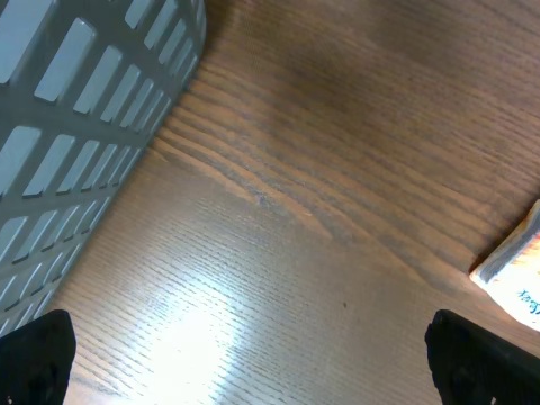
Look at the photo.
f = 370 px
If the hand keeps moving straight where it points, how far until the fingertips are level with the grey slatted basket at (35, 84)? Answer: 5.0 centimeters
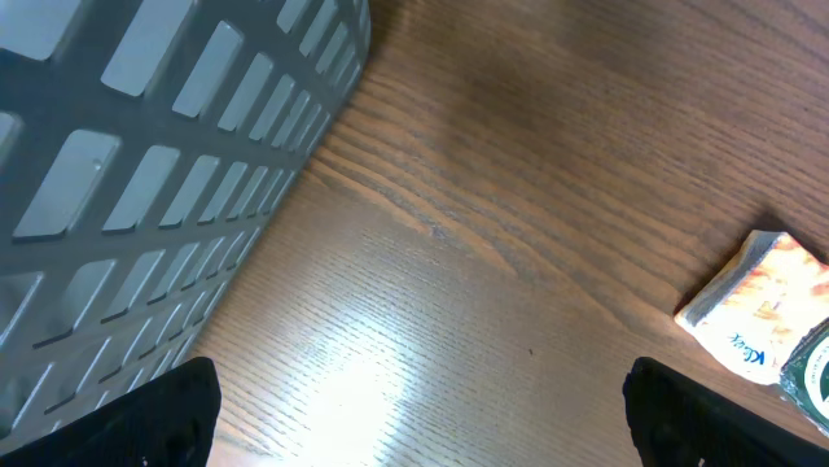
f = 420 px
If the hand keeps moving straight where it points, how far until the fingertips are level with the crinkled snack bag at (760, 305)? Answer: 12.0 centimeters
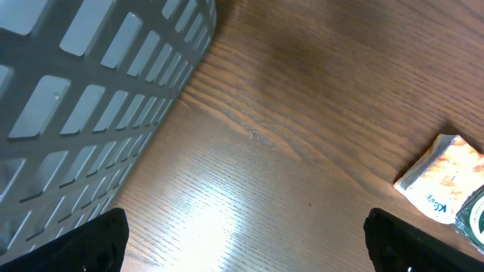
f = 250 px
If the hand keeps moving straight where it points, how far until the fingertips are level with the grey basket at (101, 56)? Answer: 4.9 centimeters
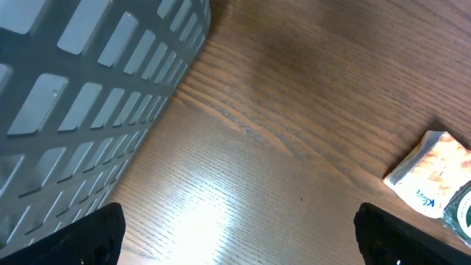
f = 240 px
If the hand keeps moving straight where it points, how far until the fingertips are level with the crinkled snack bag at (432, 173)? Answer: 12.0 centimeters
